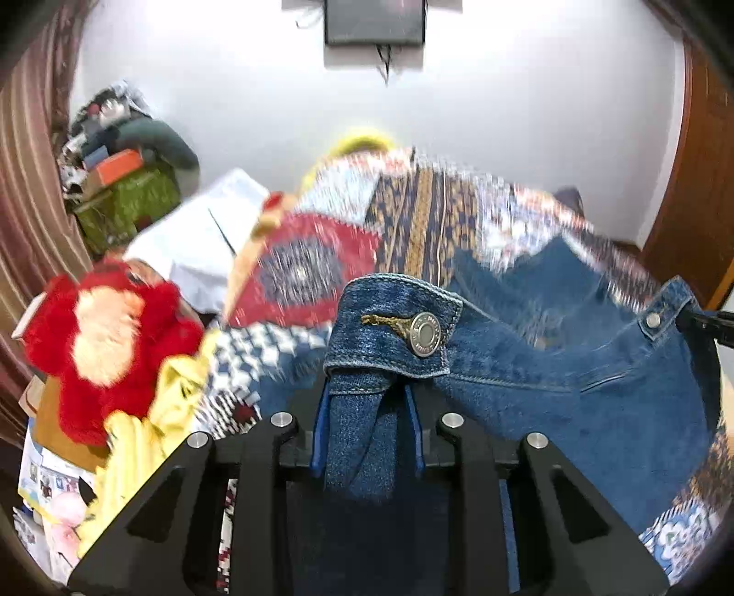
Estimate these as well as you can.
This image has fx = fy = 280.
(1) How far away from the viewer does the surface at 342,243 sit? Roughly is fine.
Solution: 408 mm.
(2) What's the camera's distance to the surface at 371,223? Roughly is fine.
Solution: 437 mm.
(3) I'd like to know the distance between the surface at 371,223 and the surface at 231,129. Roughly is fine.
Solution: 1154 mm.
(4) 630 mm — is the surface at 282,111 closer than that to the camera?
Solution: No.
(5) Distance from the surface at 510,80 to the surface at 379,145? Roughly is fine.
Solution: 746 mm.
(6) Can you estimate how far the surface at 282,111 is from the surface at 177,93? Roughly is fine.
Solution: 601 mm.
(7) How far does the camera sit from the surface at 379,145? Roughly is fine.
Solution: 1162 mm.
